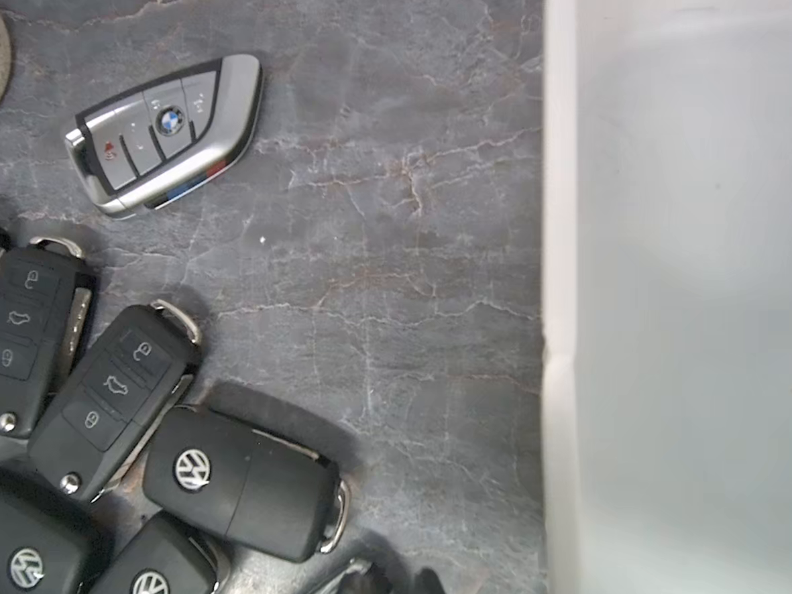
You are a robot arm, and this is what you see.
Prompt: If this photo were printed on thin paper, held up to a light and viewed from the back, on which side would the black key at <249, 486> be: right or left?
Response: right

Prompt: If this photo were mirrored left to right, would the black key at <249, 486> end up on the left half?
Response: no

